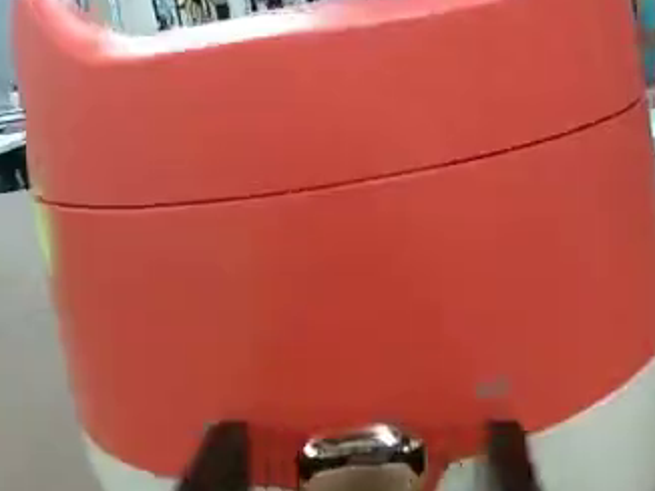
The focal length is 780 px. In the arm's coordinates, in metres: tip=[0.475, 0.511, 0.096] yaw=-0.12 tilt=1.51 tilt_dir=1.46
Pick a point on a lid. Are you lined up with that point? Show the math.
Lid: at (346, 91)
Going straight down, the gripper lands at: (372, 449)
Offset right in the picture: about 0.006 m (as if seen from straight overhead; perspective puts the point's pixel left of the landing spot)
Offset up in the picture: about 0.001 m
Picture right, in the arm's axes = (cos(yaw), sin(yaw)) = (cos(-0.12), sin(-0.12)) = (0.993, -0.120)
Picture up, in the arm's axes = (-sin(yaw), cos(yaw)) = (0.120, 0.993)
Move = offset right * picture right + offset up * picture up = 0.006 * (0.993, -0.120) + 0.001 * (0.120, 0.993) = (0.006, 0.000) m
Goal = tip + move = (0.475, 0.511) + (0.006, 0.000) = (0.481, 0.511) m
Length of the move = sqrt(0.006^2 + 0.000^2) = 0.006 m
Lined up (within 0.02 m)? 0.006 < 0.02, so yes
